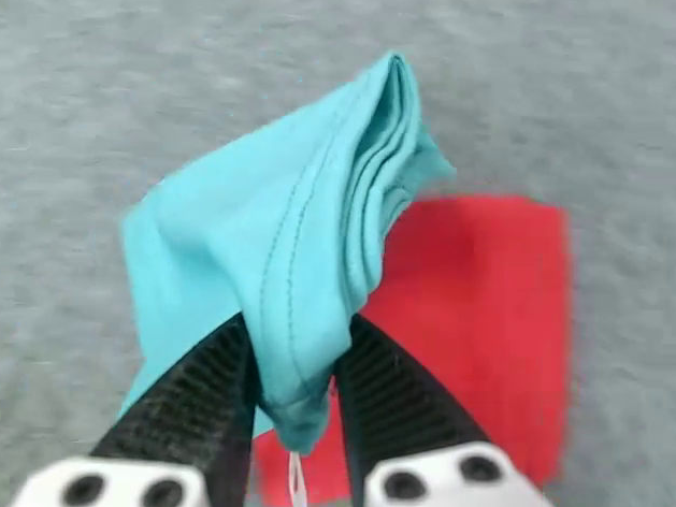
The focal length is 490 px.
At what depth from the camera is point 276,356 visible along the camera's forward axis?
0.117m

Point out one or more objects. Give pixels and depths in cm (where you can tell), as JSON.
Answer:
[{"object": "folded teal shirt", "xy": [282, 242]}, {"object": "grey felt table", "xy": [123, 93], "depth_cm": 27.0}, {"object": "folded red shirt", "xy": [483, 318], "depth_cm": 24.8}]

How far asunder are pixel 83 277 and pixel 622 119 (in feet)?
1.038

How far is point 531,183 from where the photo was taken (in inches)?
11.04

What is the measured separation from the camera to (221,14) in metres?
0.280

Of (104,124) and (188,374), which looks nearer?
(188,374)

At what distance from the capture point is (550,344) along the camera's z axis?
24.5 cm

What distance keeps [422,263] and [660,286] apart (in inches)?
5.53

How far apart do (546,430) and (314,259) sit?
18.3 centimetres

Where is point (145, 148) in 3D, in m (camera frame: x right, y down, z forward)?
(-0.106, -0.058, 0.267)

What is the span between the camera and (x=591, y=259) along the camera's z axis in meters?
0.277

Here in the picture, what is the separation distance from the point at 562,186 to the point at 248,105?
18.4 cm

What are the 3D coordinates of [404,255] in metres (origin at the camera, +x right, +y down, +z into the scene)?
(0.034, 0.001, 0.253)

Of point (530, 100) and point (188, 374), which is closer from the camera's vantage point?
point (188, 374)

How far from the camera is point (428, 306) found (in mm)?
249

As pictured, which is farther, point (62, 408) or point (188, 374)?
point (62, 408)

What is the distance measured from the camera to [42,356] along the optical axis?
250mm

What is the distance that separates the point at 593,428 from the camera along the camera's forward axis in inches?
10.51
